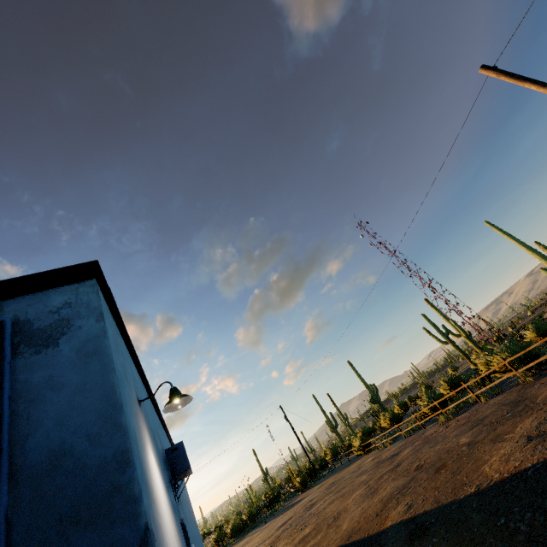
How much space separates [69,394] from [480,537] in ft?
16.6

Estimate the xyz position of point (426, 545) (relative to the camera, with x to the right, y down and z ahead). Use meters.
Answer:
(2.26, 4.02, 4.04)

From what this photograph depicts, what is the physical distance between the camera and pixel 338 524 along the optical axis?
8.32 meters

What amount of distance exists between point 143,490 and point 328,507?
12.8 metres

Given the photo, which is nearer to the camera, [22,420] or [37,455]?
[37,455]

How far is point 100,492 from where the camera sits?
2.26 m

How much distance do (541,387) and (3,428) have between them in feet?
39.4

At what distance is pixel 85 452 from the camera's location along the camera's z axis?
7.93 feet

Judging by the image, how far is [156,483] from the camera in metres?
3.41

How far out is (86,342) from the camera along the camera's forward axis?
10.1 ft

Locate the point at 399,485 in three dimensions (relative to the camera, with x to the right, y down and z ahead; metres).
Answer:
(3.48, 5.83, 7.54)

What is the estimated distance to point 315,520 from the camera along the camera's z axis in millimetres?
11016

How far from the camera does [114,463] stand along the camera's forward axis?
2.40 meters

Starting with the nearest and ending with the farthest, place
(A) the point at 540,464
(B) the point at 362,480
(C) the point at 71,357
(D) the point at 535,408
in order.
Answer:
(C) the point at 71,357
(A) the point at 540,464
(D) the point at 535,408
(B) the point at 362,480

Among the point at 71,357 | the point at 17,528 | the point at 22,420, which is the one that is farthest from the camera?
the point at 71,357

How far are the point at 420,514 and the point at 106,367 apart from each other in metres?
6.10

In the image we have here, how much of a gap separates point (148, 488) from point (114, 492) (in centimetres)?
54

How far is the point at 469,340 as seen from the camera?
3406 cm

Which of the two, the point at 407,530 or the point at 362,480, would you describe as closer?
the point at 407,530

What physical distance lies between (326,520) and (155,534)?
10.4 m

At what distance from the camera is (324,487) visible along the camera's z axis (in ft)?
66.0

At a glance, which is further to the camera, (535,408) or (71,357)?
(535,408)

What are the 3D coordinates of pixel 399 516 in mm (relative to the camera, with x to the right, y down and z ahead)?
(2600, 5015, 5641)
